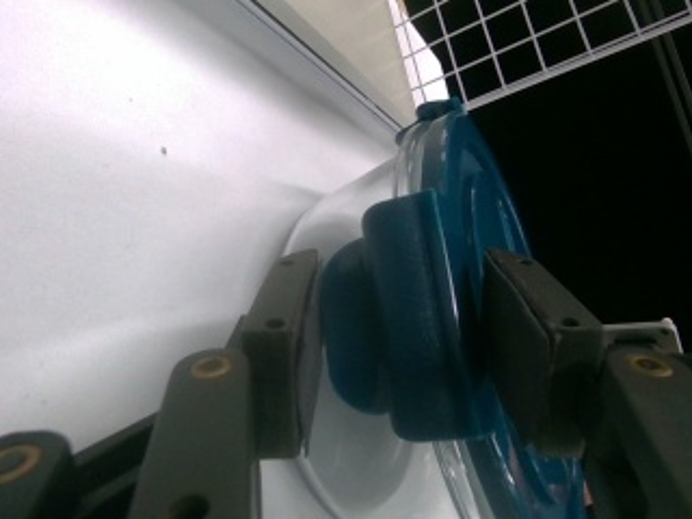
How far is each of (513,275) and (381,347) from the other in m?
0.031

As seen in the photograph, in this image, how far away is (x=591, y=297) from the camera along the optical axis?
103.9 cm

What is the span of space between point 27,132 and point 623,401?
0.115 metres

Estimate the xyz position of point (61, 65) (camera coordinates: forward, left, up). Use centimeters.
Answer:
(10.6, 6.4, 4.3)

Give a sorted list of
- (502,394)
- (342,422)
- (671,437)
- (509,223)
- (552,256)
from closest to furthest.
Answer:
1. (671,437)
2. (502,394)
3. (342,422)
4. (509,223)
5. (552,256)

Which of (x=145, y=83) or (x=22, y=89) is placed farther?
(x=145, y=83)

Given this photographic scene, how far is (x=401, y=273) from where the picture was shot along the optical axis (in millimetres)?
93

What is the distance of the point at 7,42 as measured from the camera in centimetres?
9.7

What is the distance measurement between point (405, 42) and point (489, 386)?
30.2 centimetres

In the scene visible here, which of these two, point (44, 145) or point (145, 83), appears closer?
point (44, 145)

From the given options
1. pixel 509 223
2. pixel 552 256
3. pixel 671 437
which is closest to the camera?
pixel 671 437

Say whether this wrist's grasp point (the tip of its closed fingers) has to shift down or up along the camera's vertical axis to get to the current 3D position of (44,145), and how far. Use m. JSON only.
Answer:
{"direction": "up", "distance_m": 0.031}

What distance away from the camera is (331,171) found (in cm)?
21.6

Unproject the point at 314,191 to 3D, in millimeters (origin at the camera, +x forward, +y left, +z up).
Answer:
(197, 13, 29)

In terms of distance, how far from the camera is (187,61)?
5.70 inches

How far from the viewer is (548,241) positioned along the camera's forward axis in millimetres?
1090

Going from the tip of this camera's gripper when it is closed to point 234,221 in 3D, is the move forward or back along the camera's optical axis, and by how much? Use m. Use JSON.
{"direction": "forward", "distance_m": 0.033}

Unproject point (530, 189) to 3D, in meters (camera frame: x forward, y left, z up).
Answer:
(1.112, -0.444, 0.169)

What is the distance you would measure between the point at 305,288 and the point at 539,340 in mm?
43

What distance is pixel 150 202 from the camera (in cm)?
11.9

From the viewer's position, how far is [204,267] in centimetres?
12.9

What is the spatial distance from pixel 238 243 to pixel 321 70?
0.127 metres

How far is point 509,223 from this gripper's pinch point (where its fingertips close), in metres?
0.111

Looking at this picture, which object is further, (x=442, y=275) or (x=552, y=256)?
(x=552, y=256)

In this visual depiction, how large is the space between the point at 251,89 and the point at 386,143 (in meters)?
0.136

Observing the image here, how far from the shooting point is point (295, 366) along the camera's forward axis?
0.076m

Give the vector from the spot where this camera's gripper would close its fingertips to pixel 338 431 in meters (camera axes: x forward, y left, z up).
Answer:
(0.034, 0.015, -0.046)
